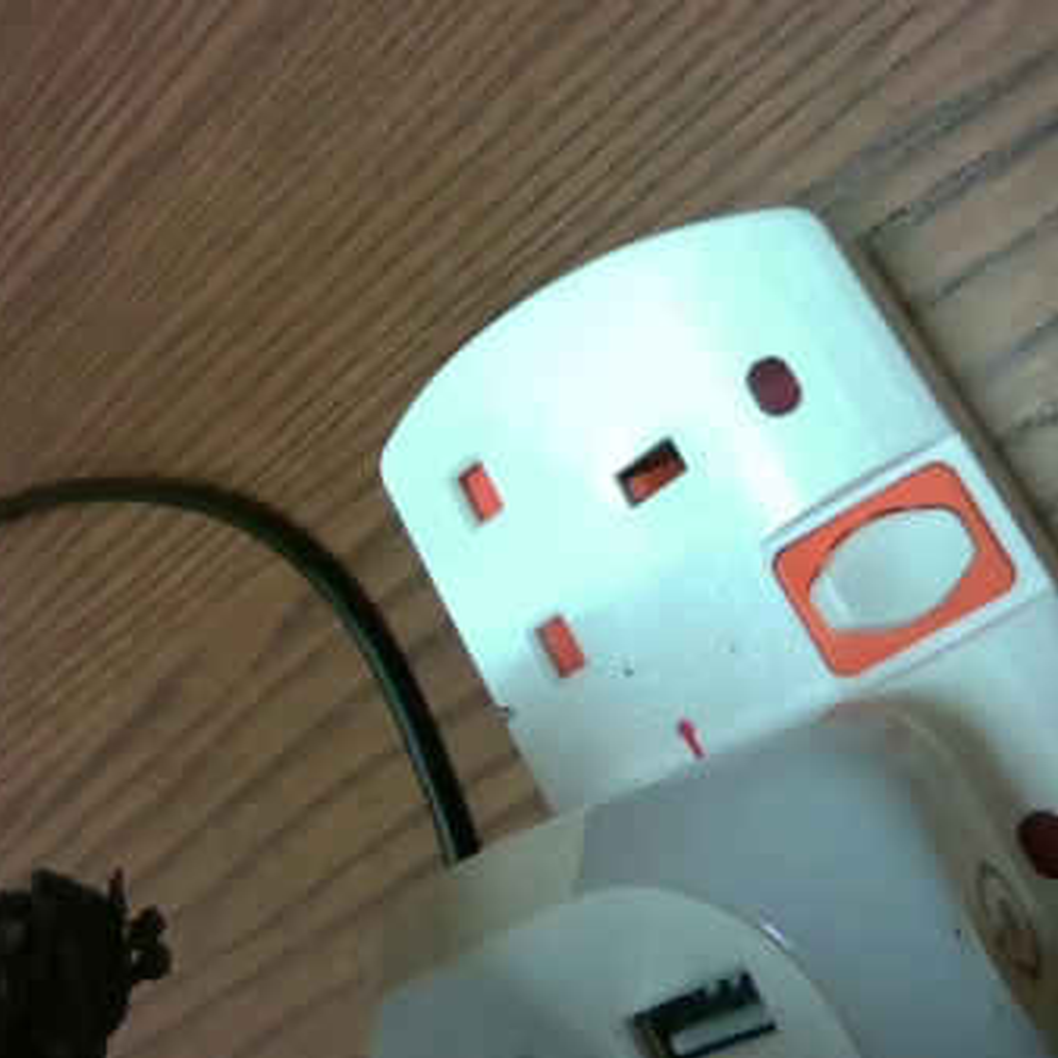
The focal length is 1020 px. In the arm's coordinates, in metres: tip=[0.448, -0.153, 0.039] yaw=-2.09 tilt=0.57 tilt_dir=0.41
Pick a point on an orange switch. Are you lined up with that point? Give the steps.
Orange switch: pixel (893, 572)
Spot straight below the gripper: (622, 934)
Gap right in the image ≈ 0.017 m
Gap up in the image ≈ 0.033 m
Image right, in the arm's axes = (cos(yaw), sin(yaw)) = (cos(-2.09), sin(-2.09)) = (-0.496, -0.868)
Image up, in the arm's axes = (-sin(yaw), cos(yaw)) = (0.868, -0.496)
Move = gap right × image right + gap up × image up = 0.017 × (-0.496, -0.868) + 0.033 × (0.868, -0.496) = (0.020, -0.031) m
Goal = tip + move = (0.448, -0.153) + (0.020, -0.031) = (0.468, -0.184) m
Length of the move = √(0.020² + (-0.031)²) = 0.037 m
Lined up (within 0.02 m)? 0.037 ≥ 0.02, so no
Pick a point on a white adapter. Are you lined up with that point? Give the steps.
White adapter: pixel (667, 940)
Spot straight below the gripper: (622, 934)
Gap right in the image ≈ 0.008 m
Gap up in the image ≈ 0.006 m
Image right, in the arm's axes = (cos(yaw), sin(yaw)) = (cos(-2.09), sin(-2.09)) = (-0.496, -0.868)
Image up, in the arm's axes = (-sin(yaw), cos(yaw)) = (0.868, -0.496)
Move = gap right × image right + gap up × image up = 0.008 × (-0.496, -0.868) + 0.006 × (0.868, -0.496) = (0.001, -0.010) m
Goal = tip + move = (0.448, -0.153) + (0.001, -0.010) = (0.449, -0.163) m
Length of the move = √(0.001² + (-0.010)²) = 0.010 m
Lined up (within 0.02 m)? 0.010 < 0.02, so yes
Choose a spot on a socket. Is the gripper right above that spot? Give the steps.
Socket: pixel (667, 409)
Spot straight below the gripper: (622, 934)
Gap right in the image ≈ -0.008 m (measured in the arm's xy plane; from this camera angle, the point appears right of the landing spot)
Gap up in the image ≈ 0.050 m
Image right, in the arm's axes = (cos(yaw), sin(yaw)) = (cos(-2.09), sin(-2.09)) = (-0.496, -0.868)
Image up, in the arm's axes = (-sin(yaw), cos(yaw)) = (0.868, -0.496)
Move = gap right × image right + gap up × image up = -0.008 × (-0.496, -0.868) + 0.050 × (0.868, -0.496) = (0.047, -0.018) m
Goal = tip + move = (0.448, -0.153) + (0.047, -0.018) = (0.495, -0.171) m
Length of the move = √(0.047² + (-0.018)²) = 0.050 m
Lined up (within 0.02 m)? 0.050 ≥ 0.02, so no
